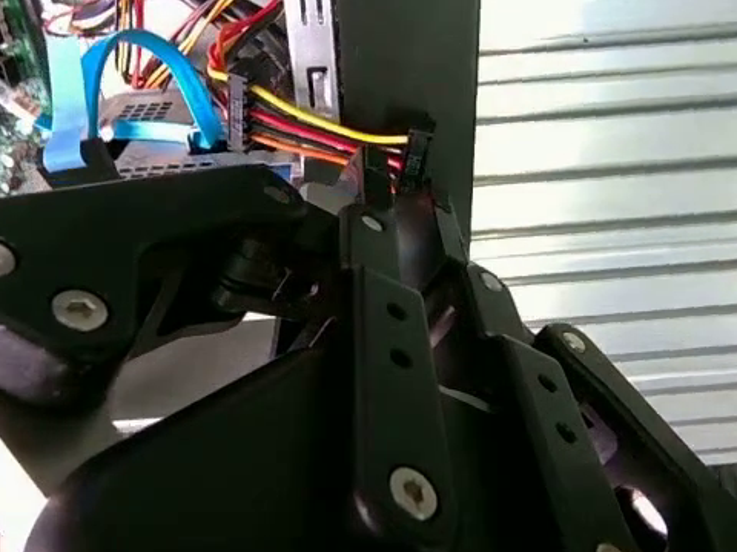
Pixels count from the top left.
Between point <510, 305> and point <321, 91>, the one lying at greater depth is point <321, 91>.
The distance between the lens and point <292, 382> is 3.2in.
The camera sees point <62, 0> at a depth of 11.2in.
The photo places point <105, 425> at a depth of 2.9in.
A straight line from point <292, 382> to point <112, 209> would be 1.4in long.
